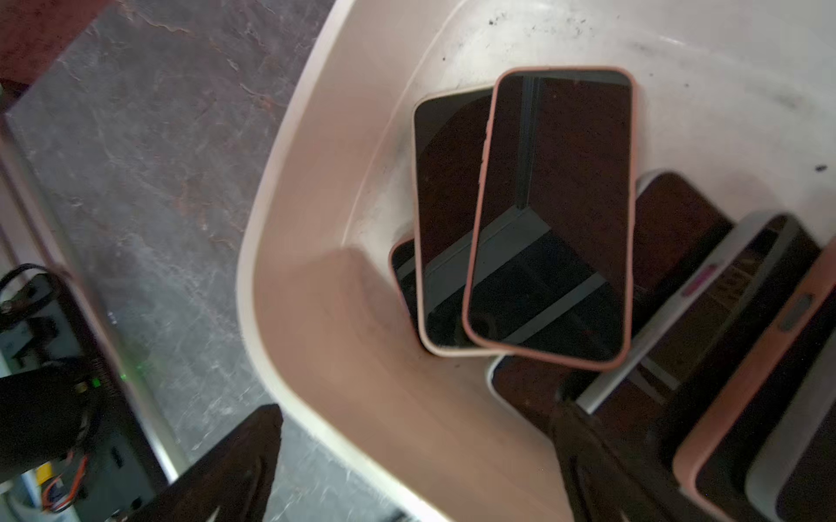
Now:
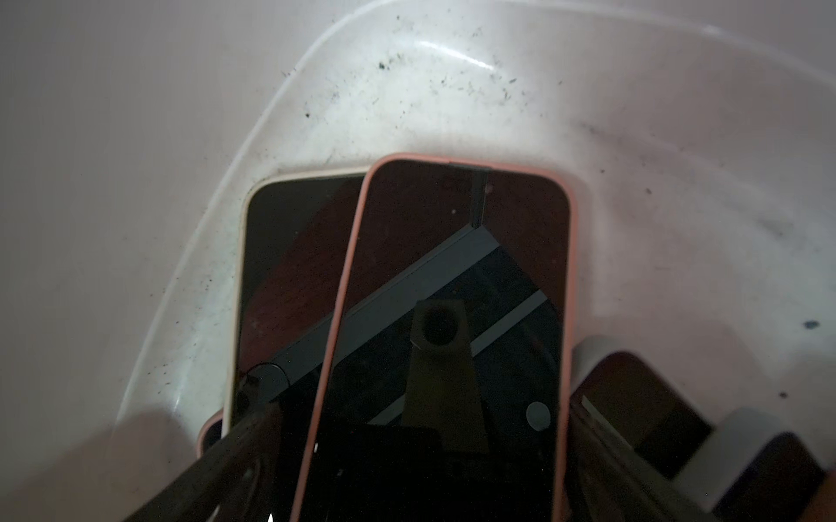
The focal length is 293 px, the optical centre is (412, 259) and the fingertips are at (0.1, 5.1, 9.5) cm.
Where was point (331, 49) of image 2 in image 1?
[461, 14]
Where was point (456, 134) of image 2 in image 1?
[544, 61]
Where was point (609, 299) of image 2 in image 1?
[660, 160]
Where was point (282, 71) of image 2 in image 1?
[435, 28]
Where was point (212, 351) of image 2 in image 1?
[387, 212]
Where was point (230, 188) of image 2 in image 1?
[402, 105]
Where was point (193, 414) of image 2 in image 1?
[376, 251]
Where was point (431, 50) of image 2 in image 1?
[525, 7]
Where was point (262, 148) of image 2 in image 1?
[419, 80]
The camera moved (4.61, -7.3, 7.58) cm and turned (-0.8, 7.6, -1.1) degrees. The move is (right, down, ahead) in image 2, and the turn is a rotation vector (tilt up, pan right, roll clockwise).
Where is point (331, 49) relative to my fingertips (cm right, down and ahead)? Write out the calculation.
In image 1: (461, 14)
Lens distortion: small
With the camera's turn undone = (461, 14) rotated by (0.8, -7.6, 1.1) degrees = (427, 11)
Disparity in x = 427 - 331 = 96 px
Pixels from centre = 427 - 412 = 15 px
Depth = (focal length · move right - pixels from centre · move ahead) / disparity = (293 · 4.61 - 15 · 7.58) / 96 = (1350.73 - 113.7) / 96 = 1237.03 / 96 = 12.9 cm
Right of the camera ≈ -3.6 cm
Down from the camera ≈ -8.6 cm
From the fingertips = (right, down, depth) - fingertips = (-3.6, -8.6, 12.9) - (0.1, 5.1, 9.5) = (-3.7, -13.7, 3.4) cm
Between the fingers? no
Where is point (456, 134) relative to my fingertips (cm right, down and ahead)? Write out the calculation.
In image 1: (544, 61)
Lens distortion: small, but non-square pixels can throw off triangulation
Depth by eye ≈ 12.2 cm
Right of the camera ≈ 1.8 cm
Down from the camera ≈ -4.8 cm
From the fingertips = (right, down, depth) - fingertips = (1.8, -4.8, 12.2) - (0.1, 5.1, 9.5) = (1.7, -9.9, 2.7) cm
Between the fingers? no
